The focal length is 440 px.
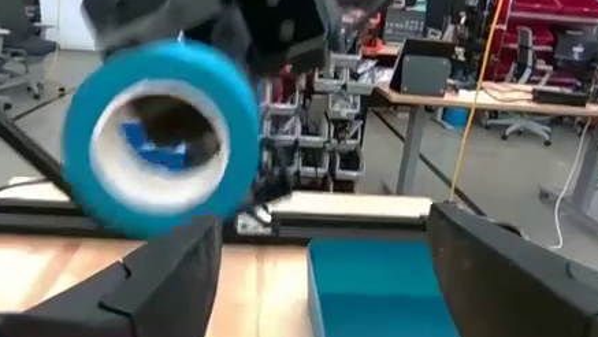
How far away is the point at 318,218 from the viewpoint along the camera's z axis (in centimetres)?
67.1

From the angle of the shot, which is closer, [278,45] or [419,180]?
[278,45]

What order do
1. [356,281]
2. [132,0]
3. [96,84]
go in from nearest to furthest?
[96,84], [132,0], [356,281]

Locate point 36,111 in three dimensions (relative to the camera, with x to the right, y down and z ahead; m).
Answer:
(-2.346, -0.505, 3.777)

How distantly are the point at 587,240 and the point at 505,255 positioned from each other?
9.952ft

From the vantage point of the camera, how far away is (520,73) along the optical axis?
14.424 ft

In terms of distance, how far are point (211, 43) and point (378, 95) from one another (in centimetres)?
216.0

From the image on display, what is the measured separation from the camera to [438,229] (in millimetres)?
100

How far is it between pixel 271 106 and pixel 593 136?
6.455ft

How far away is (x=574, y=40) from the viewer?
441.8 centimetres

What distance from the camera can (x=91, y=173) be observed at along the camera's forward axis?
0.14 meters

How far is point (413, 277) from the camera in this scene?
548 millimetres

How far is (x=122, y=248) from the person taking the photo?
0.58 m

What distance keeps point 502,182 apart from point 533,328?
3593 millimetres

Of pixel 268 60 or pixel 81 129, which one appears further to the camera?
pixel 268 60

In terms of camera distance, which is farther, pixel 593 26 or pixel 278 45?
pixel 593 26

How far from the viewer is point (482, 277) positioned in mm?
83

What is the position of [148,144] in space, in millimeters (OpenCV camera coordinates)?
(-55, -9, 157)

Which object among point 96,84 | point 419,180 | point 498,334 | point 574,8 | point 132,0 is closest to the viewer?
point 498,334

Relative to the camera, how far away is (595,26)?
4529 mm

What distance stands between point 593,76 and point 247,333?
308.2 cm

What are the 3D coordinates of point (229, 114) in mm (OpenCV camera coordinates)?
(-22, -17, 136)

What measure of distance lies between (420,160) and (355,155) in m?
1.38
